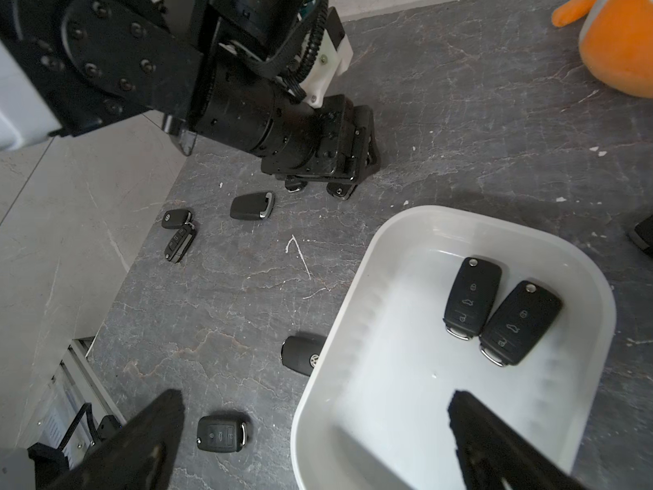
Is the black car key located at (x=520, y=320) to be moved right or left in the image to line up with the gripper, which stays still?
Left.

If I nudge the gripper to the left, will it move away from the white rounded plastic storage box located at (x=371, y=434)?
Yes.

If someone slid the white rounded plastic storage box located at (x=371, y=434) over to the black car key, would it travel up or down in the frame?
Up.

